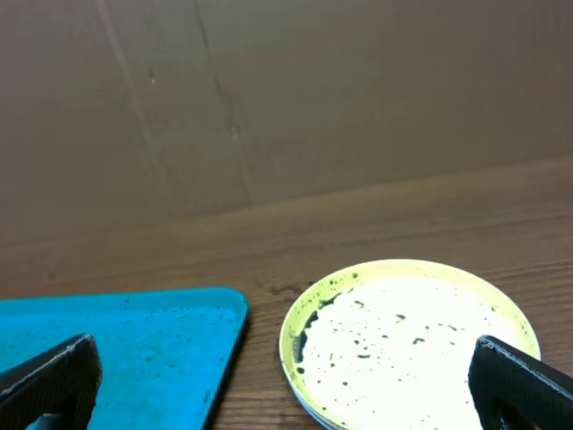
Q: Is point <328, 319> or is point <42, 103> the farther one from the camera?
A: Of point <328, 319> and point <42, 103>, the one farther from the camera is point <42, 103>.
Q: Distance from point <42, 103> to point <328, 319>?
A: The direct distance between point <328, 319> and point <42, 103> works out to 56.8 centimetres.
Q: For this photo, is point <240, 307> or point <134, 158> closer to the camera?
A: Of the two, point <240, 307> and point <134, 158>, the one nearest the camera is point <240, 307>.
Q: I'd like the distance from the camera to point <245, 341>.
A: The distance between the lens and point <245, 341> is 36.6 centimetres.
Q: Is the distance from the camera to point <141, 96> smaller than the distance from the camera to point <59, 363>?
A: no
